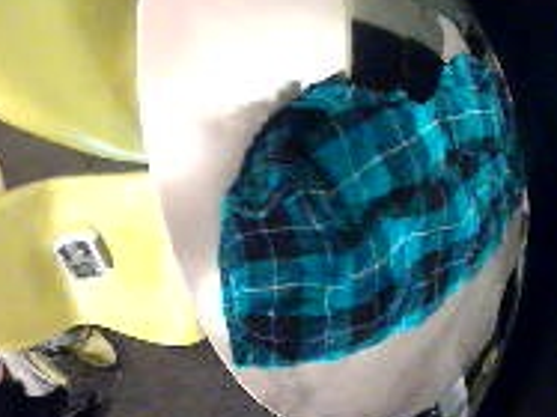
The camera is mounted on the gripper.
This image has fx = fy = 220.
Estimate the camera's range to the spot at (135,114). Give it in centimetres.

28.9

I'd like the distance from the camera to the spot at (171,37). Give it in centimetres.

13.3

How much distance lies between the spot at (171,37) and the spot at (233,84), point to point? Give it in centimetres.

6.1

Say the depth of the spot at (209,230). Give it in centimetres.

17.1

Looking at this photo, what's the depth of the spot at (308,341)? Give it in centimetres.

16.4

